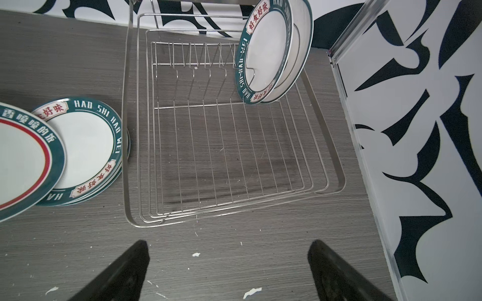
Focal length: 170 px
> Between the small plate at <84, 120> and the dish rack at <223, 156>, which sits closer to the tool tip?
dish rack
